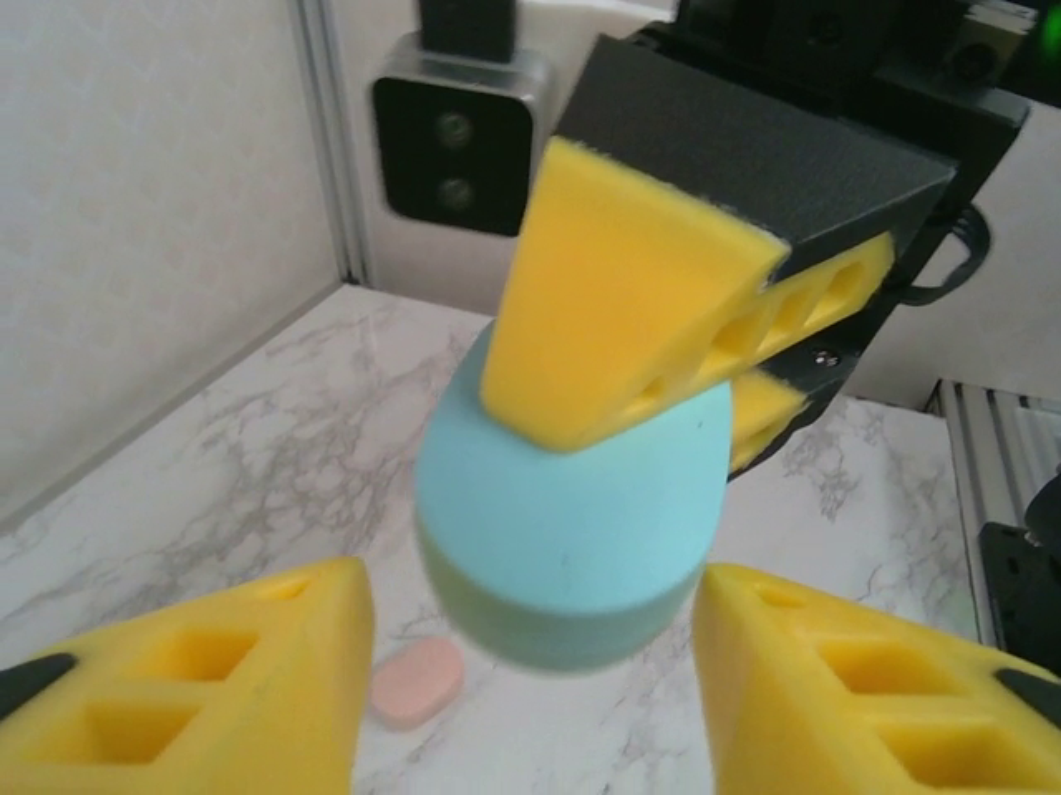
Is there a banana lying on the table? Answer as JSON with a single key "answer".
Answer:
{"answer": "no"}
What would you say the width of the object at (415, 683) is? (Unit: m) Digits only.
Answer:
0.06
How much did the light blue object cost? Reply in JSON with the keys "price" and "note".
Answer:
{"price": null, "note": "The photo doesn't show what the light blue object cost, so I can't tell."}
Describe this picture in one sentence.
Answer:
A black robot gripper with yellow fingers holds a rounded light blue object above a white marble-patterned surface with a small pink object on it, while two more yellow gripper fingers reach in from the bottom of the view.
